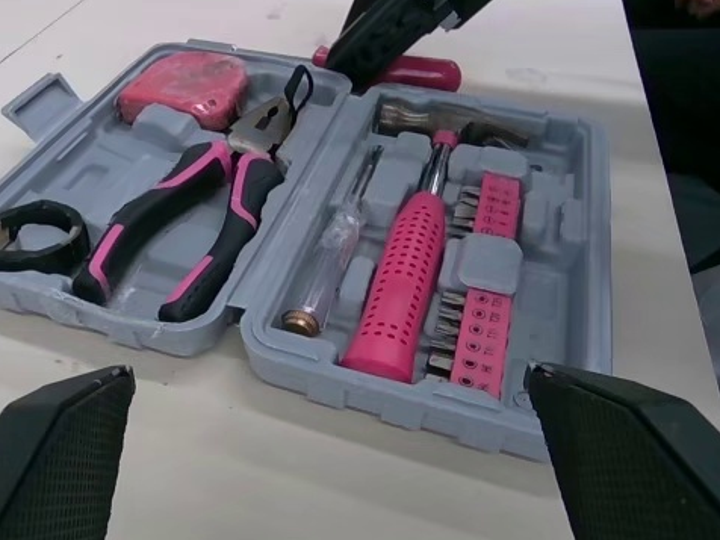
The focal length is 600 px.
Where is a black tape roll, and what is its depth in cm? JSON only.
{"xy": [31, 232], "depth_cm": 24.5}
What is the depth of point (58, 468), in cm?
7.2
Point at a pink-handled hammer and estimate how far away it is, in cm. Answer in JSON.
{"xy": [401, 274], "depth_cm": 22.0}
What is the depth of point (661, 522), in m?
0.067
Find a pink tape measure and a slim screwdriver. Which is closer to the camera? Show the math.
Pink tape measure: at (182, 86), depth ≈ 30.7 cm
Slim screwdriver: at (335, 251), depth ≈ 23.3 cm
Depths: 23.3 < 30.7
Closer to the camera: slim screwdriver
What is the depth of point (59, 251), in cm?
22.8
